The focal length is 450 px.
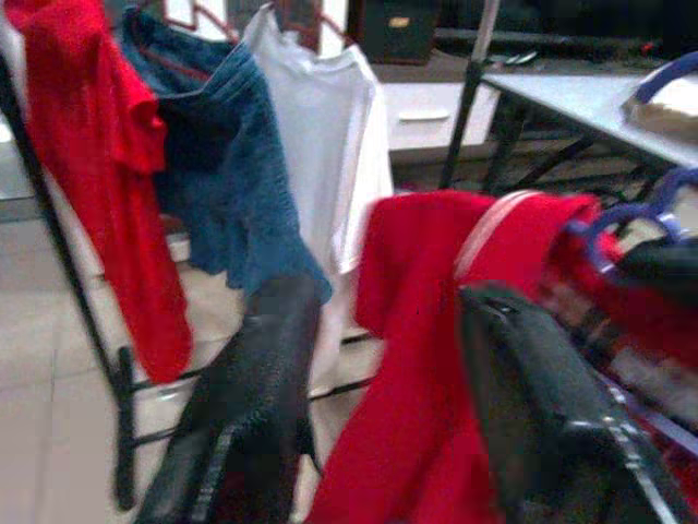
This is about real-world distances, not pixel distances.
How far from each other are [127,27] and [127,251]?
0.961 feet

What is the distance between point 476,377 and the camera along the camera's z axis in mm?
86

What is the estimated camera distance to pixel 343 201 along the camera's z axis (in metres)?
0.620

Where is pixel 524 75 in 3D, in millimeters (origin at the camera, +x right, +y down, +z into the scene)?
(331, -363, 858)

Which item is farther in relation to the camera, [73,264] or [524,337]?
[73,264]

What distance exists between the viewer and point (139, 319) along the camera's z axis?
709 mm

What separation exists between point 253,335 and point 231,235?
624 mm

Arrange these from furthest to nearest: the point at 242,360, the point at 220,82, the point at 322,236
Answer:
the point at 322,236 > the point at 220,82 > the point at 242,360

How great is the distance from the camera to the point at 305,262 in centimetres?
63.8

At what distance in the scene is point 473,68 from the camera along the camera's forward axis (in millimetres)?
806

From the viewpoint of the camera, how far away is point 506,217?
0.759 feet

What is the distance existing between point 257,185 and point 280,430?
21.77 inches

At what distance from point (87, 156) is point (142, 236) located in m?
0.118

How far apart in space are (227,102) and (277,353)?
48.7cm

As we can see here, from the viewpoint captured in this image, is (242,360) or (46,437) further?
(46,437)

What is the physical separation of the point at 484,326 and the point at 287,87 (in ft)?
2.001

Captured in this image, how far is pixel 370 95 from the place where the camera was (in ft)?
1.784

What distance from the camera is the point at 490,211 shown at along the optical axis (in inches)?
9.60

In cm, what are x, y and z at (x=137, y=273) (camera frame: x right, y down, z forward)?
(-32.0, 1.6, 65.6)

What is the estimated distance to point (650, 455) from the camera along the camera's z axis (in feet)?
0.186

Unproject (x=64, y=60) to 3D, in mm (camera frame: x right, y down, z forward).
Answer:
(-303, -212, 462)

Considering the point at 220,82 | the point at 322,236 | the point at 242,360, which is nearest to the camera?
the point at 242,360
